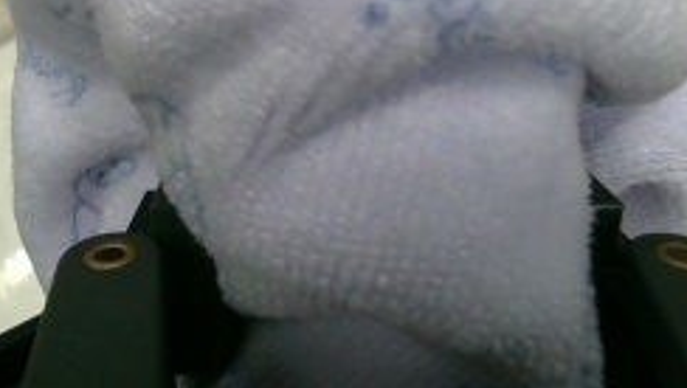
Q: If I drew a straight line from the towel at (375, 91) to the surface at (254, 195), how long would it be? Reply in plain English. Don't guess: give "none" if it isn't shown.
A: My estimate is 0.7 in.
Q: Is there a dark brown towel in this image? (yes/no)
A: no
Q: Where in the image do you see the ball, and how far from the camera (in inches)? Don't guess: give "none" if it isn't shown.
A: none
